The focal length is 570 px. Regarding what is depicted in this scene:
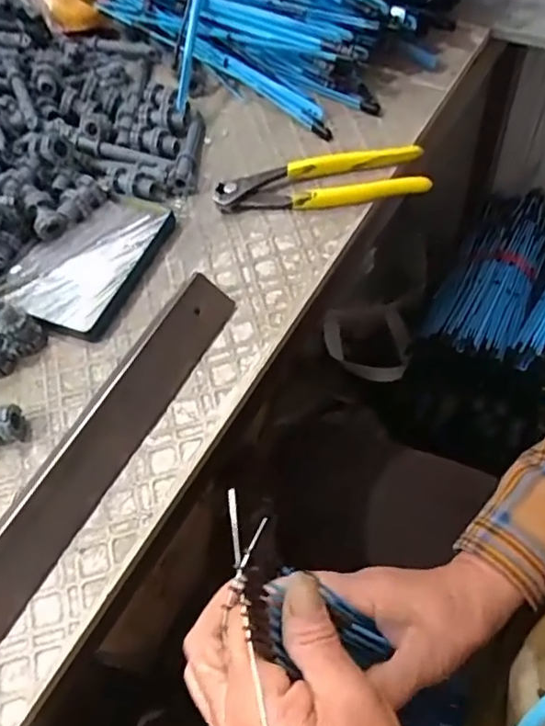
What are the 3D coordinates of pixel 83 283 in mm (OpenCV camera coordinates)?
(-143, -57, 457)

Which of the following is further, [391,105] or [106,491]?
[391,105]

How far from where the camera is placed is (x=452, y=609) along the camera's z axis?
0.29 meters

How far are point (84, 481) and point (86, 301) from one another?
152 millimetres

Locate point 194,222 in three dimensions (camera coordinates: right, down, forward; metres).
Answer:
(-0.061, -0.109, 0.477)

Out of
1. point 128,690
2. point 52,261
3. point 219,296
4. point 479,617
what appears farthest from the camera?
point 128,690

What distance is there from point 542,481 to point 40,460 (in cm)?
31.6

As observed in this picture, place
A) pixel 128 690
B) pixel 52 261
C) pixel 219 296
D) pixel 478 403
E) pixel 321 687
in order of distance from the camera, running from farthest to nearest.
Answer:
pixel 128 690 > pixel 478 403 > pixel 52 261 > pixel 219 296 > pixel 321 687

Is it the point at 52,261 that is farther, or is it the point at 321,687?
the point at 52,261

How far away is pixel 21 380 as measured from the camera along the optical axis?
1.361 feet

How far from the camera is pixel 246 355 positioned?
0.40m

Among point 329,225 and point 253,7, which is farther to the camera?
point 253,7

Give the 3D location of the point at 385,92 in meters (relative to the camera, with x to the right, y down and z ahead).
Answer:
(0.100, -0.233, 0.523)

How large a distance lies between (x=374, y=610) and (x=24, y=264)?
36.2cm

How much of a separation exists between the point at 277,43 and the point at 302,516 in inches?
16.32

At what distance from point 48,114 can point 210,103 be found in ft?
0.46

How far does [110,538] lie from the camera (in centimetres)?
34.1

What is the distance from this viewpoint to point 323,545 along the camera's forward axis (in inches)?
20.48

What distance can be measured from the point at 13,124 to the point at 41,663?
0.42 meters

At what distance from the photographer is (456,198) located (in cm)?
88.7

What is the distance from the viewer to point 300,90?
52.9 cm

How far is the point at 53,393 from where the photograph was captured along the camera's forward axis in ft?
1.33

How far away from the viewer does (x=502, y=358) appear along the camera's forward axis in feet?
2.32
